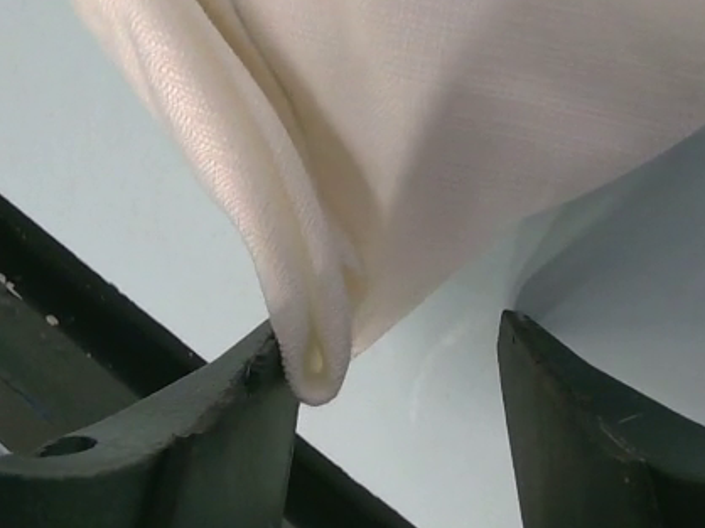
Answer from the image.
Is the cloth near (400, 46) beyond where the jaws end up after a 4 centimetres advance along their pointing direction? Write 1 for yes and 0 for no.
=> 0
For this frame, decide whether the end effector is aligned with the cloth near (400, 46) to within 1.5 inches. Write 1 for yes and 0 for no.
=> 0
